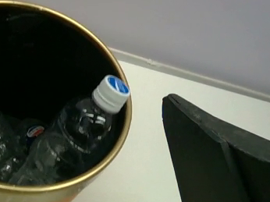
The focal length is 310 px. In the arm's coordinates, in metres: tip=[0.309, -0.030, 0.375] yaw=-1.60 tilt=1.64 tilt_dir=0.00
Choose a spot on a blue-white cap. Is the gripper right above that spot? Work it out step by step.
Blue-white cap: pixel (112, 94)
Going straight down, the gripper lands at: (27, 185)
Gap right in the picture ≈ 0.063 m
Gap up in the picture ≈ 0.085 m
Picture right, in the arm's axes = (cos(yaw), sin(yaw)) = (cos(-1.60), sin(-1.60)) = (-0.029, -1.000)
Picture up, in the arm's axes = (-sin(yaw), cos(yaw)) = (1.000, -0.029)
Move = gap right · picture right + gap up · picture up = 0.063 · (-0.029, -1.000) + 0.085 · (1.000, -0.029) = (0.083, -0.065) m
Target = tip + move = (0.309, -0.030) + (0.083, -0.065) = (0.392, -0.095) m
Length of the move = √(0.083² + (-0.065)²) = 0.105 m
Lined up (within 0.02 m)? 0.105 ≥ 0.02, so no
